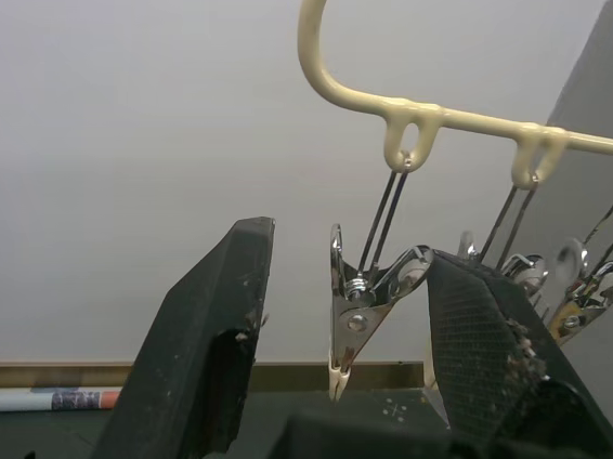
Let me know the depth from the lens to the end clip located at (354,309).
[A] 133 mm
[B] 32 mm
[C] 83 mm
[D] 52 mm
A
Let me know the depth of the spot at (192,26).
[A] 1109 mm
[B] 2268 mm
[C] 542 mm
C
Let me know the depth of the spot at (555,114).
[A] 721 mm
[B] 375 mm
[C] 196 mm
A
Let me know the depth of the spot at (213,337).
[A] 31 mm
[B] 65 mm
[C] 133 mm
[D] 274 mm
B
